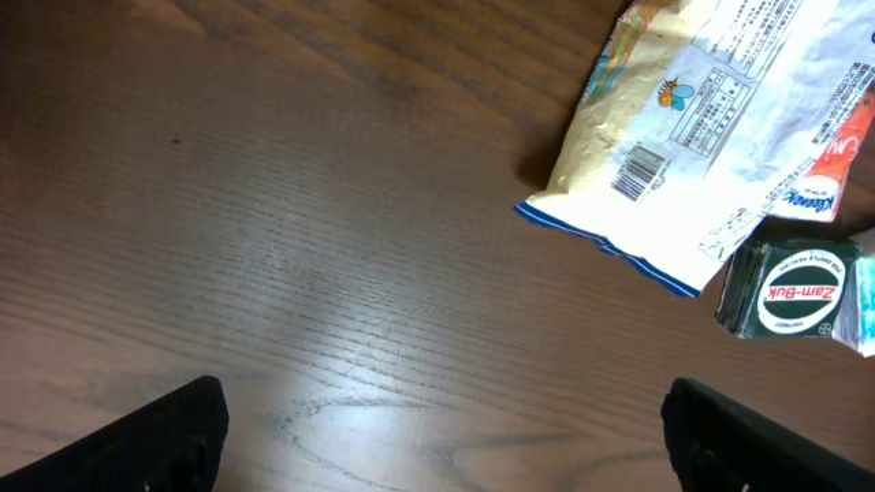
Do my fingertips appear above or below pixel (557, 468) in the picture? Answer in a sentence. In the picture, the fingertips are above pixel (557, 468).
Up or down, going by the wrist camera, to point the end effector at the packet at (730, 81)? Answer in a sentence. Move the hand up.
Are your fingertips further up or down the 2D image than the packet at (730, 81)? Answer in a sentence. The fingertips are further down in the 2D image.
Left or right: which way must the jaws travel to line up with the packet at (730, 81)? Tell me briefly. From what I can see, right.
